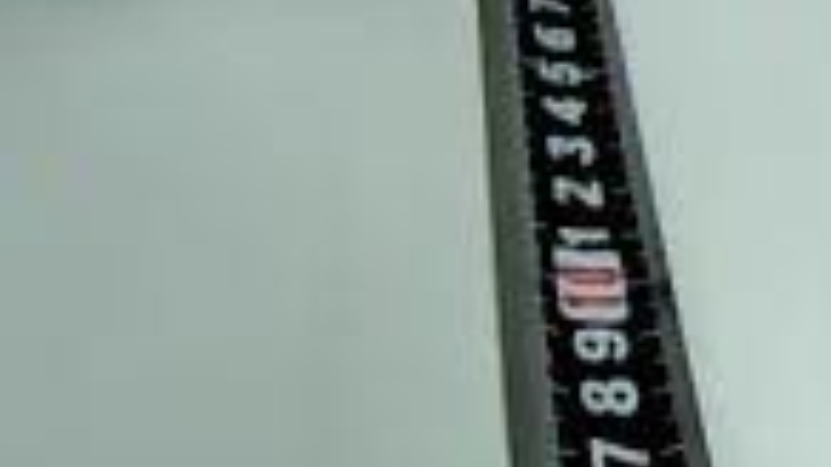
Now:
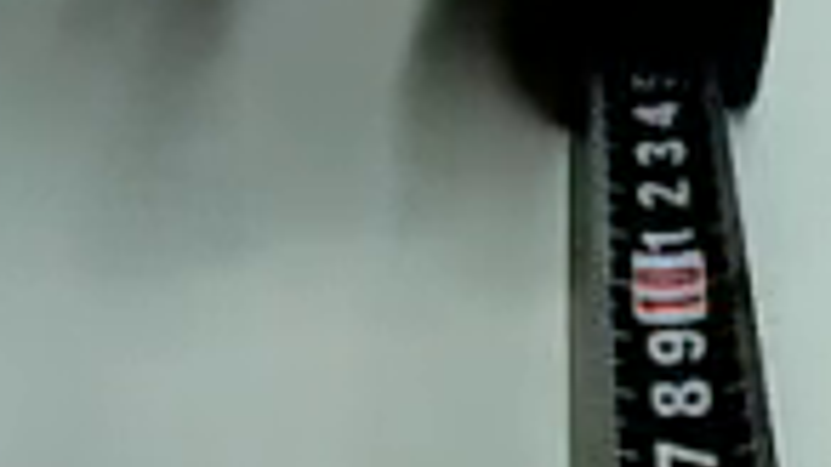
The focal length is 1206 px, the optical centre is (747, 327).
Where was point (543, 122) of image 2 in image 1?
out of view
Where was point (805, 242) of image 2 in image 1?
out of view
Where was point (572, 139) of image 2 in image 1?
out of view
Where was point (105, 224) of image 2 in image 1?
out of view
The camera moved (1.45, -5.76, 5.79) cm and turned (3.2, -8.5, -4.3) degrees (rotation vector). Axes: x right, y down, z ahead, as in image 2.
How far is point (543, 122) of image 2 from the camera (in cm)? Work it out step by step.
Match in image 1: out of view, so can't triangulate
Depth by eye ≈ 22.3 cm
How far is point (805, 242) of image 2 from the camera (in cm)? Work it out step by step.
Match in image 1: out of view, so can't triangulate
Depth by eye ≈ 20.3 cm
